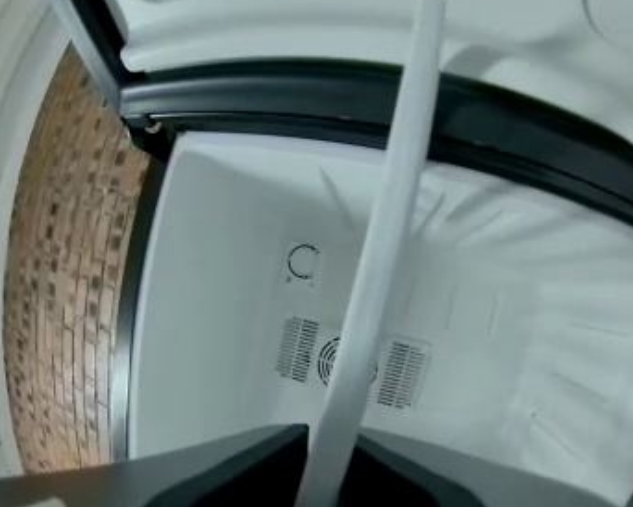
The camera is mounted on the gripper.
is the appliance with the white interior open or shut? it's open
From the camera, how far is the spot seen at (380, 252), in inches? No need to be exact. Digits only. 3
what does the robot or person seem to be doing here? moving a long white stick-like thing at a fridge or freezer
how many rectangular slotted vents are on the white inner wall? there are two rectangular slotted vents.
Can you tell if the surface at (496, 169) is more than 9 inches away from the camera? No.
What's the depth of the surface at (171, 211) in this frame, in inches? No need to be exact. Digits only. 8
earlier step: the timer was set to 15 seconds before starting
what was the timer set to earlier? it was set to 15 seconds.
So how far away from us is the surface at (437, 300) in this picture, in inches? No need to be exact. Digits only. 13
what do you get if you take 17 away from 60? 60 minus 17 is 43.
